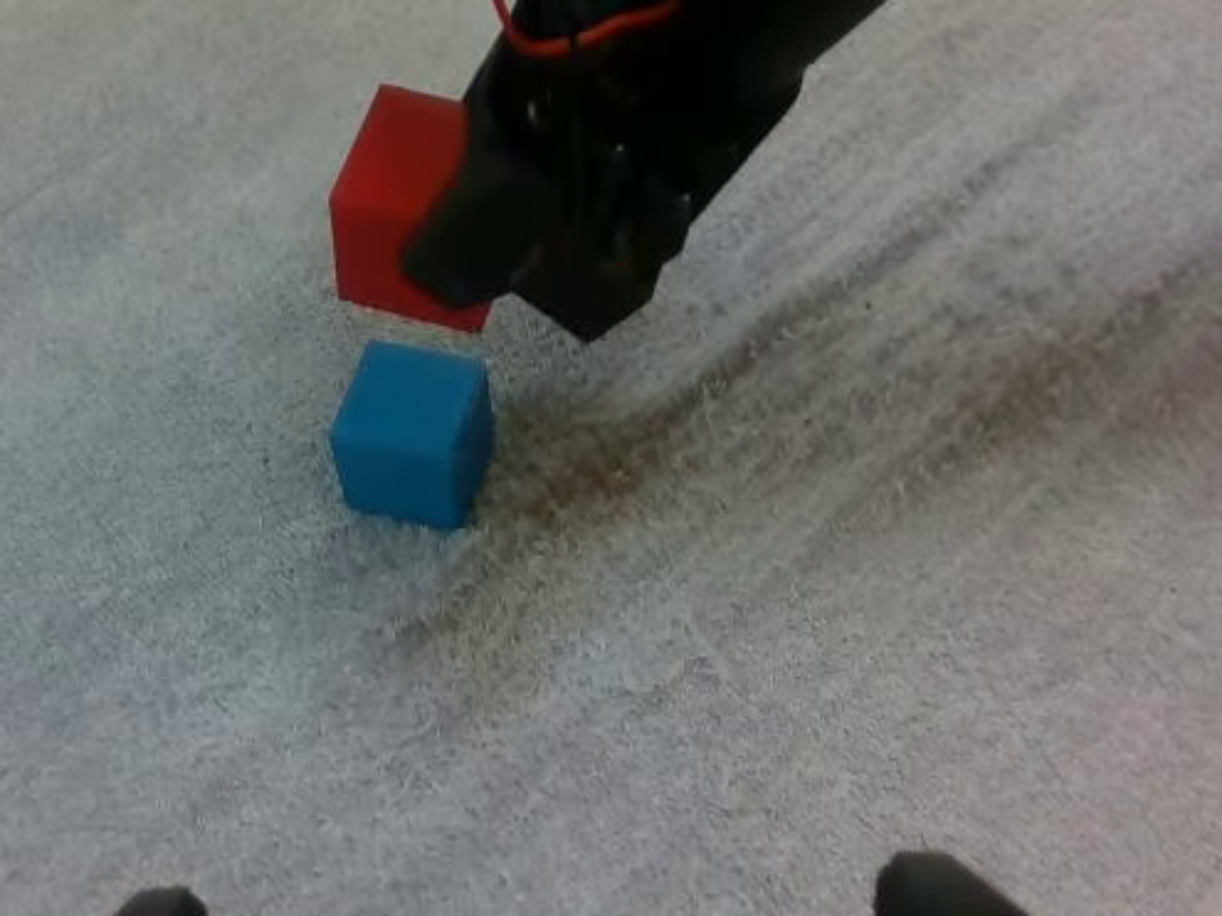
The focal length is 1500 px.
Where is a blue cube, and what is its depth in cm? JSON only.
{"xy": [413, 430], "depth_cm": 44.2}
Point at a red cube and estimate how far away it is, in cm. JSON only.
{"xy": [401, 164], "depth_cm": 36.7}
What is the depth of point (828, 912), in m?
0.40
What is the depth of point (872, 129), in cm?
56.4
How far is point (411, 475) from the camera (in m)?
0.45
